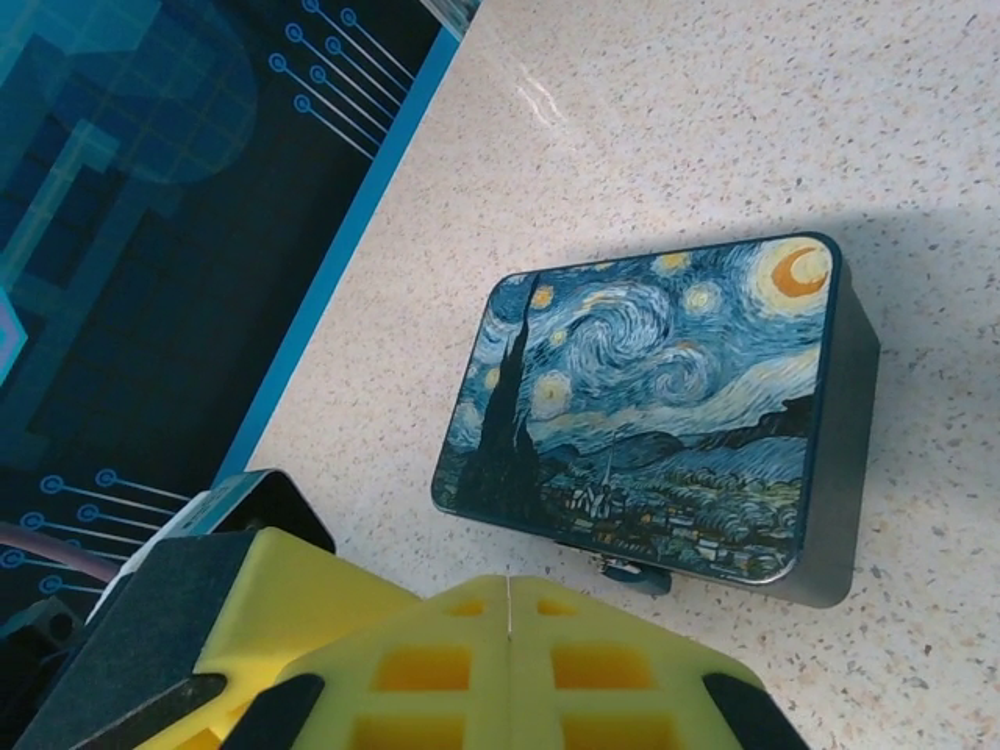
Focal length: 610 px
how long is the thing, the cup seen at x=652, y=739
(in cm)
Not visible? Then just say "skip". skip
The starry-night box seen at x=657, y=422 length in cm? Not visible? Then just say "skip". 18.3
